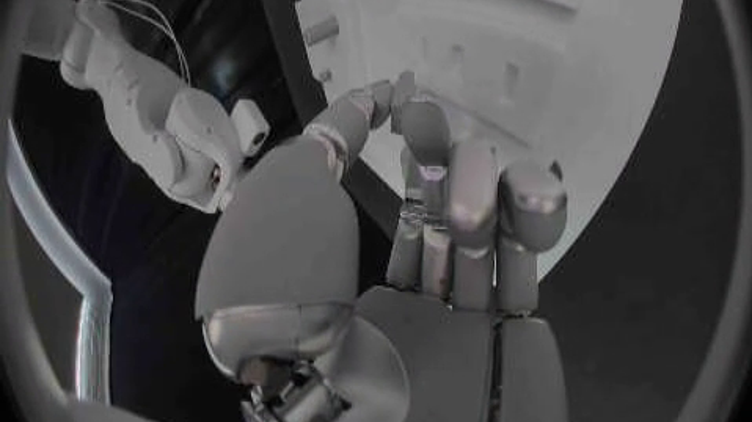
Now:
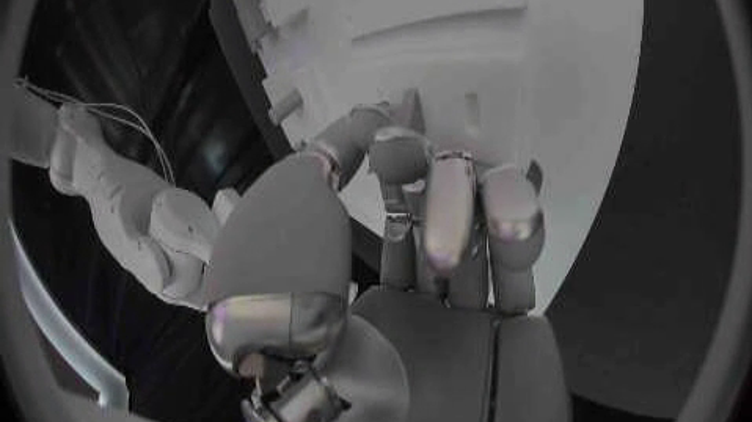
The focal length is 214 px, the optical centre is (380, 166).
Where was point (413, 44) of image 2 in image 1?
[467, 6]
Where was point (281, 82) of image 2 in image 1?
[317, 7]
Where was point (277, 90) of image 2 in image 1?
[310, 14]
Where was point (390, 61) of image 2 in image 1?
[441, 14]
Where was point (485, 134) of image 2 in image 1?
[517, 107]
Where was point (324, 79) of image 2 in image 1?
[366, 13]
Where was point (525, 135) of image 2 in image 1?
[550, 121]
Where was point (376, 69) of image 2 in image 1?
[425, 17]
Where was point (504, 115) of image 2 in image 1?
[538, 96]
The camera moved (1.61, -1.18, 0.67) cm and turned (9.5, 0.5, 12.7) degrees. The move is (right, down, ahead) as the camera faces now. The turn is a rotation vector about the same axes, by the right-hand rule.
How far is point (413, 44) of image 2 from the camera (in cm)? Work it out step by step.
In image 1: (467, 6)
Lens distortion: too large to triangulate
Depth by eye: about 11.5 cm
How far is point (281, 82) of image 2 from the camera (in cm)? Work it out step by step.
In image 1: (317, 7)
Lens distortion: too large to triangulate
Depth by eye: about 24.3 cm
